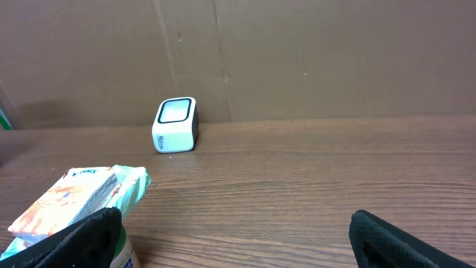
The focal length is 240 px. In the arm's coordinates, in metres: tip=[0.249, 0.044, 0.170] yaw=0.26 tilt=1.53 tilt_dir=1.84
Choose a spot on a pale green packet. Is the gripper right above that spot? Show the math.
Pale green packet: at (134, 179)
Spot straight below the gripper: below the picture
Gap right in the picture ~ -0.120 m
Gap up in the picture ~ 0.140 m
Picture right, in the arm's axes = (cos(yaw), sin(yaw)) = (cos(0.26), sin(0.26)) = (0.966, 0.257)
Picture up, in the arm's axes = (-sin(yaw), cos(yaw)) = (-0.257, 0.966)
Move = gap right * picture right + gap up * picture up = -0.120 * (0.966, 0.257) + 0.140 * (-0.257, 0.966) = (-0.152, 0.104) m
Goal = tip + move = (0.249, 0.044) + (-0.152, 0.104) = (0.097, 0.148) m
Distance to move = sqrt((-0.152)**2 + 0.104**2) = 0.184 m
Lined up (within 0.02 m)? 0.184 >= 0.02, so no
